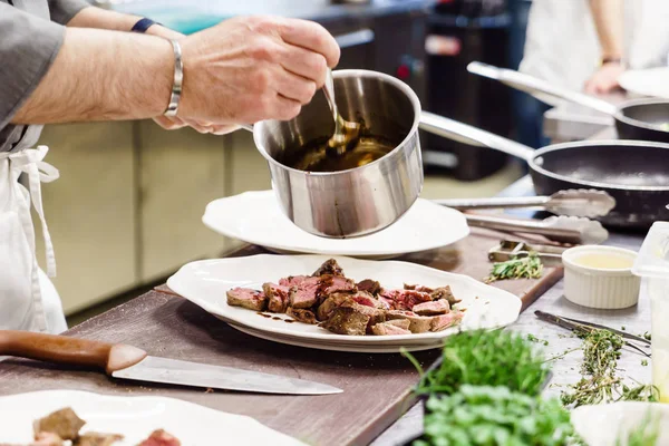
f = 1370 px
Input: Tell me the width of the stainless steel saucepan in the real world. Answer in cm.
Output: Just about 17.1 centimeters.
Input: Looking at this photo, what's the depth of the stainless steel saucepan? Answer in cm.
Output: About 117.1 centimeters.
